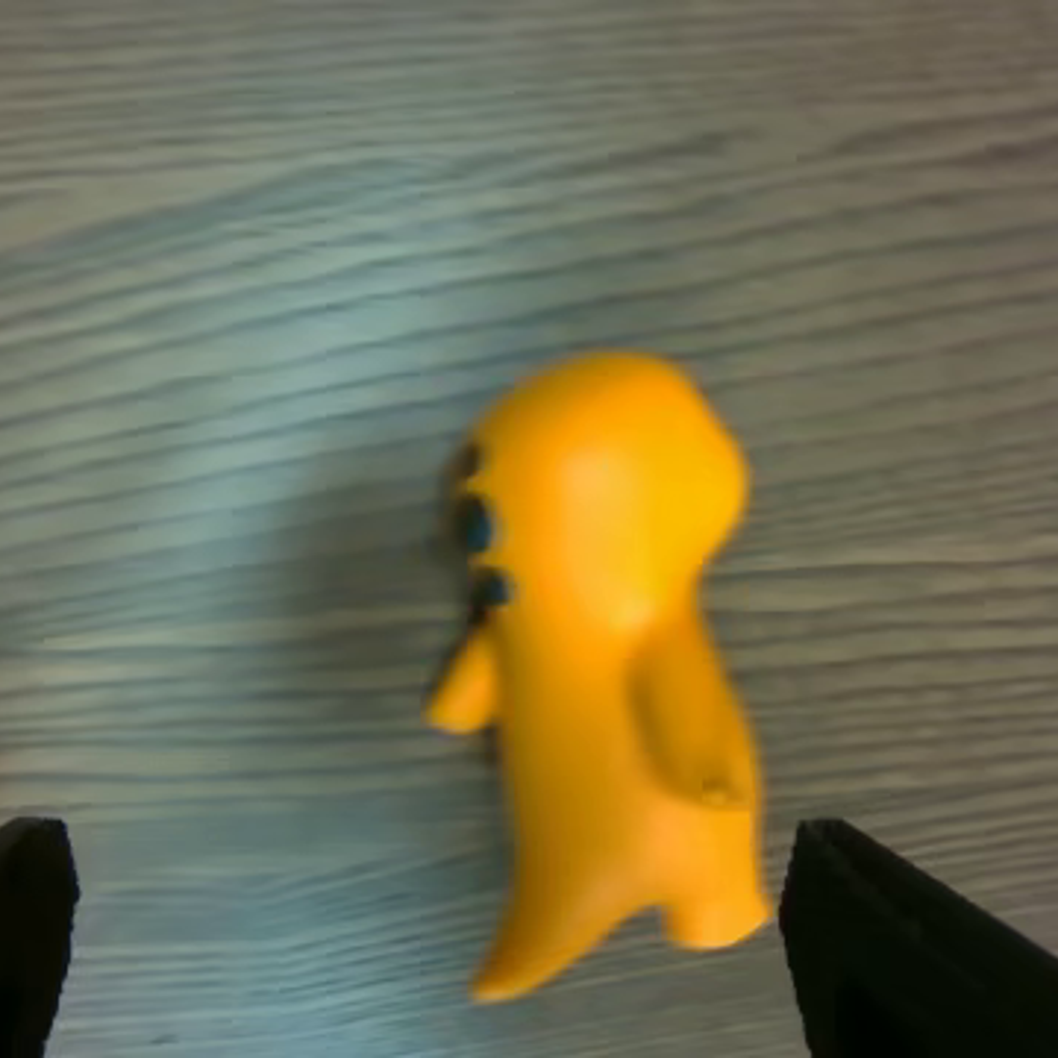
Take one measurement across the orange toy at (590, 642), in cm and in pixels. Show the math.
Physical size ≈ 12.8 cm
Opposite edges: (575, 361), (606, 933)
Size in the image = √((606 − 575)² + (933 − 361)²) = 573 px
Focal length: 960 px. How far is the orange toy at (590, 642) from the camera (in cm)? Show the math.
Depth = focal length × physical size / size in the image = 960 × 12.8 / 573 = 21.4 cm
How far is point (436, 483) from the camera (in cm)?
26.1
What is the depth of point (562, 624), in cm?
20.9
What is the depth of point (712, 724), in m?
0.197
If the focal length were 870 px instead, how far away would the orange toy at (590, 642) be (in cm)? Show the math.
Depth = focal length × physical size / size in the image = 870 × 12.8 / 573 = 19.4 cm
